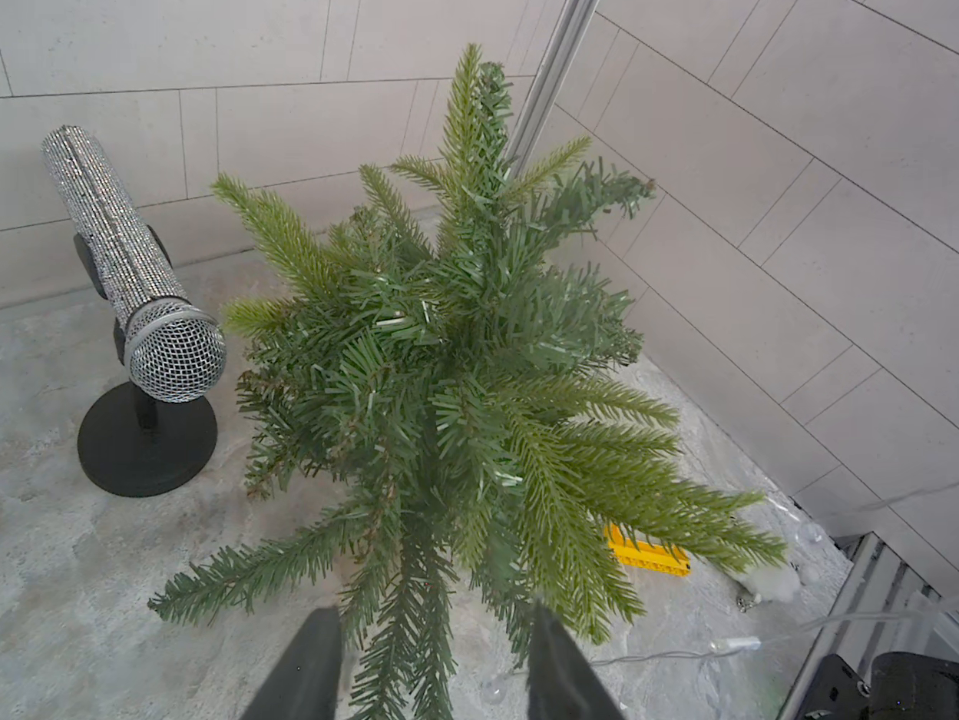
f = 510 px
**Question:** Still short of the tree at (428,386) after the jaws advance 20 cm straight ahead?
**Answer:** Nope.

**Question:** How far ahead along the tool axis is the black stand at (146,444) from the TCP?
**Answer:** I'd say 303 mm.

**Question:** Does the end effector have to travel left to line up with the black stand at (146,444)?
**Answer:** Yep.

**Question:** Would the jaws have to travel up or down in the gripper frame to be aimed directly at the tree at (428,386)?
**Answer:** In gripper coordinates, the vertical direction toward the tree at (428,386) is down.

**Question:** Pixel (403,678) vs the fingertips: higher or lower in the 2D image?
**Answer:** Pixel (403,678) is lower in the 2D image.

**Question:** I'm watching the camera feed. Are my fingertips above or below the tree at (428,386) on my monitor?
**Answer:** The fingertips appear below the tree at (428,386) in the picture.

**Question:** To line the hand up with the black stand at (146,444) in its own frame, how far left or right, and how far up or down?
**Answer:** You'd move 258 mm to the left and 204 mm down.

